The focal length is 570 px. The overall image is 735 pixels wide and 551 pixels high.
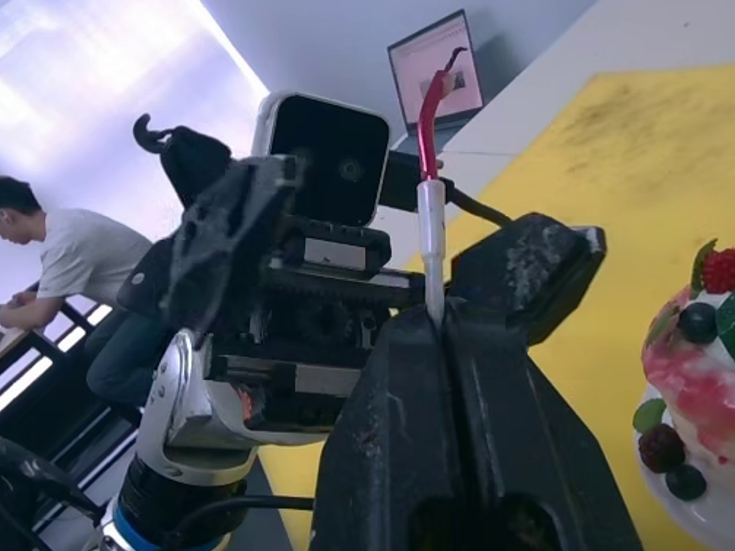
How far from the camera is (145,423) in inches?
11.42

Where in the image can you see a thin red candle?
[428, 132]

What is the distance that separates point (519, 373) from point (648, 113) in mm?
469

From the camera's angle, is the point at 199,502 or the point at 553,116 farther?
the point at 553,116

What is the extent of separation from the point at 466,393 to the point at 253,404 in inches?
3.65

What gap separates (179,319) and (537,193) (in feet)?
1.309

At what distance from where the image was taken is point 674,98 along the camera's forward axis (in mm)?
450

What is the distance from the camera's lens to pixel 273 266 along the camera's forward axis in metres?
0.150

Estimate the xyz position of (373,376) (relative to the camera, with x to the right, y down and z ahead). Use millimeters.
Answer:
(1, 13, 74)

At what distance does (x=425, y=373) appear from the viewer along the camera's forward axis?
73 mm

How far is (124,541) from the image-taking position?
287 mm

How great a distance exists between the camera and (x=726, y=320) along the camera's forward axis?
17.8 cm

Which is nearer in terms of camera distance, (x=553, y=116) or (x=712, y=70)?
(x=712, y=70)

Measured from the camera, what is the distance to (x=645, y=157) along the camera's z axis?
1.379 ft

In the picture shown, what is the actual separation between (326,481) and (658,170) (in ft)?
1.344

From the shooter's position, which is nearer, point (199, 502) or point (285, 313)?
point (285, 313)

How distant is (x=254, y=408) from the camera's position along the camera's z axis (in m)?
0.150

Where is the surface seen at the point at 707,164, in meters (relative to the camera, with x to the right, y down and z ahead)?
(0.229, -0.075, 0.368)
